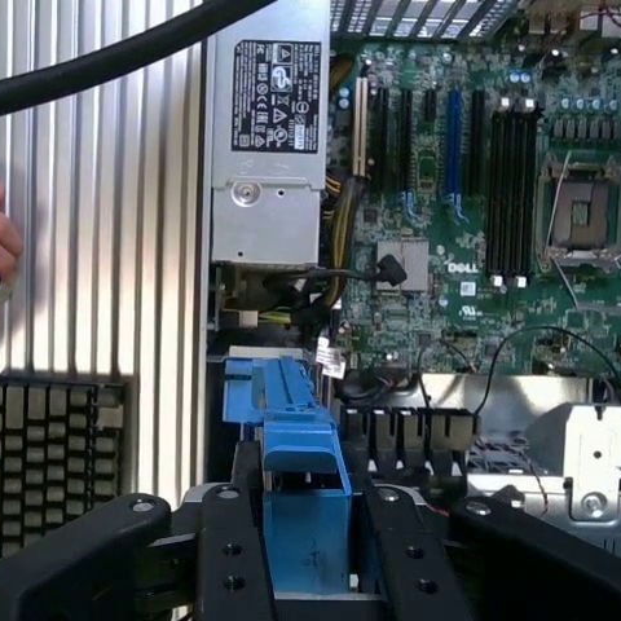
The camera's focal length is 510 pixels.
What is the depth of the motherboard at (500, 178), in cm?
44.3
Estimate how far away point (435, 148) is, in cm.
44.1
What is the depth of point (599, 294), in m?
0.446
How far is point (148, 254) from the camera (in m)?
0.468
